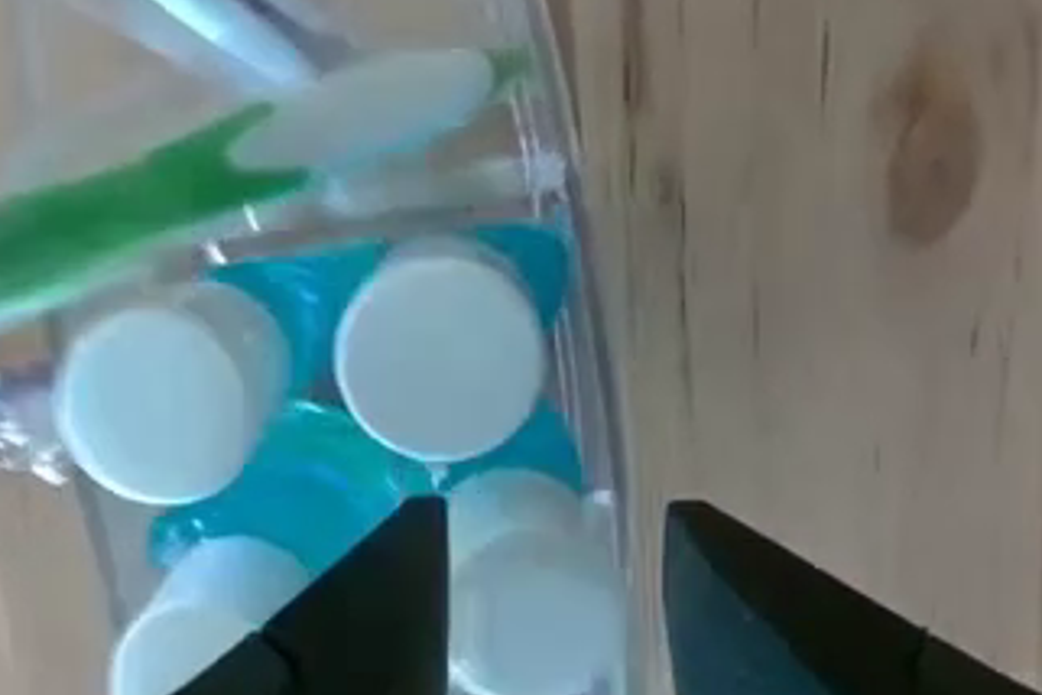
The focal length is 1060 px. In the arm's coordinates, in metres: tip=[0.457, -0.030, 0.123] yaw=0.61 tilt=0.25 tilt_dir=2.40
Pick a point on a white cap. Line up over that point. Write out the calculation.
White cap: at (439, 336)
Spot straight below the gripper: (553, 542)
Gap right in the image: about -0.012 m
Gap up in the image: about 0.023 m
Image right, in the arm's axes = (cos(yaw), sin(yaw)) = (cos(0.61), sin(0.61)) = (0.820, 0.573)
Image up, in the arm's axes = (-sin(yaw), cos(yaw)) = (-0.573, 0.820)
Move = gap right * image right + gap up * image up = -0.012 * (0.820, 0.573) + 0.023 * (-0.573, 0.820) = (-0.023, 0.012) m
Target = tip + move = (0.457, -0.030) + (-0.023, 0.012) = (0.434, -0.018) m
Distance to move = sqrt((-0.023)^2 + 0.012^2) = 0.026 m
Lined up before moving (within 0.02 m)? 0.026 >= 0.02, so no
